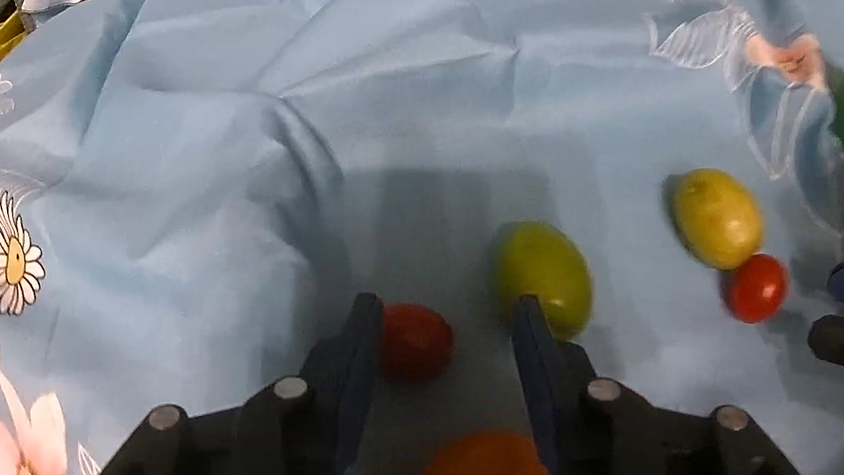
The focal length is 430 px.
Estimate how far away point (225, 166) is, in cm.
14.4
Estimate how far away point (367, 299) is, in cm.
11.4
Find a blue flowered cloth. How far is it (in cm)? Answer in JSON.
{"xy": [364, 40], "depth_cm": 19.0}
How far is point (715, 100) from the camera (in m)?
0.217
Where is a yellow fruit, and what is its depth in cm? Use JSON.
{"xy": [714, 209], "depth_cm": 15.2}
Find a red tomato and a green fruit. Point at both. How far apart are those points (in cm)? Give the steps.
Red tomato: pixel (757, 286), depth ≈ 14.0 cm
Green fruit: pixel (537, 260), depth ≈ 13.6 cm
Difference across the image ≈ 9.6 cm
Depth difference = 14.0 - 13.6 = 0.4 cm
Straight-line distance = √(difference across the image² + depth difference²) = √(9.6² + 0.4²) = 9.6 cm
